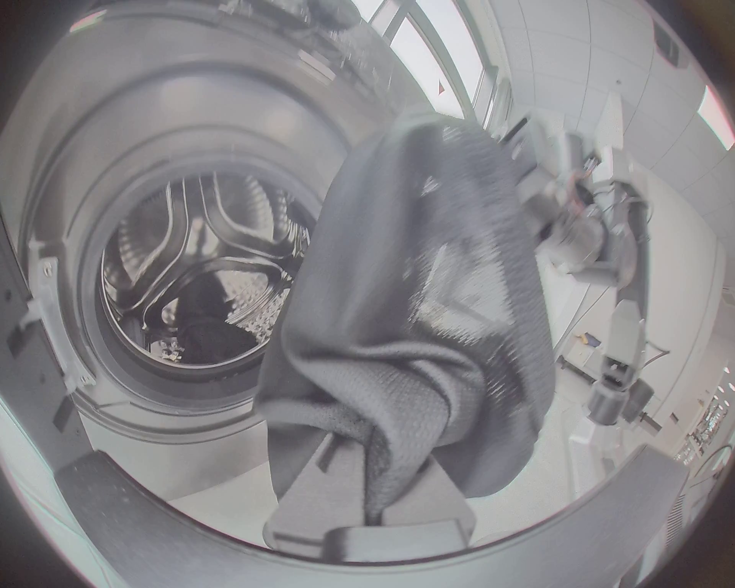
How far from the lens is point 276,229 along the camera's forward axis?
0.476m

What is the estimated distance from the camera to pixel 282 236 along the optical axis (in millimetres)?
498

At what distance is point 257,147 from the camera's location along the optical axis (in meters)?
0.137

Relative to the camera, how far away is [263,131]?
132mm

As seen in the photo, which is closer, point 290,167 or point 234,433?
point 290,167

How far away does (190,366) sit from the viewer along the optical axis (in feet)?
0.772

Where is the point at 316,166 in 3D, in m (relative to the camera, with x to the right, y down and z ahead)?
(-0.055, -0.137, 0.188)

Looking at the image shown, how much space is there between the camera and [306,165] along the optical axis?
0.592ft

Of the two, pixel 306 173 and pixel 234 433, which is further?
pixel 234 433

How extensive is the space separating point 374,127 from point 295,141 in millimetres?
104

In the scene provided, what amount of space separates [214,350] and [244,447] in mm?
197

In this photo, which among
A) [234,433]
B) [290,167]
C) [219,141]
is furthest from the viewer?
[234,433]

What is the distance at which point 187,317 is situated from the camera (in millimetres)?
325

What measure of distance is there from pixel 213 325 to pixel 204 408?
216 mm

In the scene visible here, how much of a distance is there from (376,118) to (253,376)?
1.341 ft

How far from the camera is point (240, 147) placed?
0.413 feet

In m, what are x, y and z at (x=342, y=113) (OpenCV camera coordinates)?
(-0.026, -0.191, 0.164)

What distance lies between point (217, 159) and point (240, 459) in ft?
1.633

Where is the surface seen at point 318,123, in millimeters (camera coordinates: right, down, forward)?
(-48, -171, 158)

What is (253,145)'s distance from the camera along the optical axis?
134 millimetres

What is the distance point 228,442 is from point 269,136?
0.435 m

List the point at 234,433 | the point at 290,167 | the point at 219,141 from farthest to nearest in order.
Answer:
the point at 234,433 > the point at 290,167 > the point at 219,141
